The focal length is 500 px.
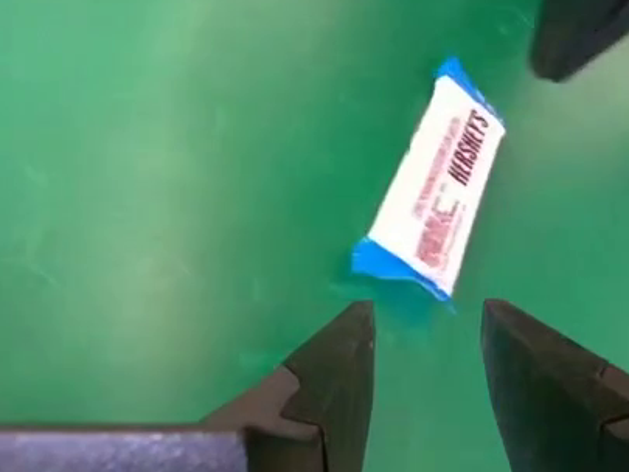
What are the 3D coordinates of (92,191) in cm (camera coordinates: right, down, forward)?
(-4.9, -1.0, 12.1)

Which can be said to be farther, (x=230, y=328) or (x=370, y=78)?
(x=370, y=78)

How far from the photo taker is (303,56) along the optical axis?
0.156 metres

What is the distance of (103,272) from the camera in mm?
116

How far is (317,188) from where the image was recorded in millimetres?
144

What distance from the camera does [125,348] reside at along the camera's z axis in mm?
113

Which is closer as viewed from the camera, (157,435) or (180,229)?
(157,435)

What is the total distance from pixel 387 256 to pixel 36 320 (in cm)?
8.0

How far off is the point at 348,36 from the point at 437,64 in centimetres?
3.6

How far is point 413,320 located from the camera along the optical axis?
0.142 meters

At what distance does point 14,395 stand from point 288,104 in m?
0.095

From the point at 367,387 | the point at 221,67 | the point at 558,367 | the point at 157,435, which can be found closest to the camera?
the point at 157,435

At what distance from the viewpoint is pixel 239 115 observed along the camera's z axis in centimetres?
14.1

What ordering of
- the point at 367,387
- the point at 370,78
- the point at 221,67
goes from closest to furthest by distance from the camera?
the point at 367,387 → the point at 221,67 → the point at 370,78

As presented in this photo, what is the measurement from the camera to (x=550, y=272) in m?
0.169

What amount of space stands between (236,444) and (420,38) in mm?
175

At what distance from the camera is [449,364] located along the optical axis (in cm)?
14.2

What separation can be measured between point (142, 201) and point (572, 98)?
18.3 cm

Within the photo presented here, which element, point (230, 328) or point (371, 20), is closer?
point (230, 328)

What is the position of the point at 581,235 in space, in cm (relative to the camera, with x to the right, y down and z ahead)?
(10.4, 0.0, 18.2)

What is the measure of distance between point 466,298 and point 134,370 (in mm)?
94

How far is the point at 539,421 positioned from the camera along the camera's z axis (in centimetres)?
7.2

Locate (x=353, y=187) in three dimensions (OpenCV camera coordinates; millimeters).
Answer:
(12, -14, 148)
